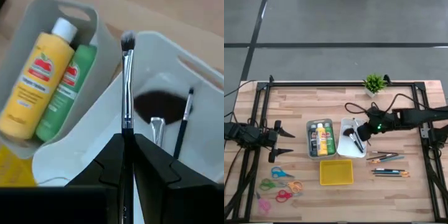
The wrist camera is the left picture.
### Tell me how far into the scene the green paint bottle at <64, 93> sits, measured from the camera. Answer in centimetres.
approximately 26 cm

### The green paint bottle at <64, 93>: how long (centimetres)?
approximately 14 cm

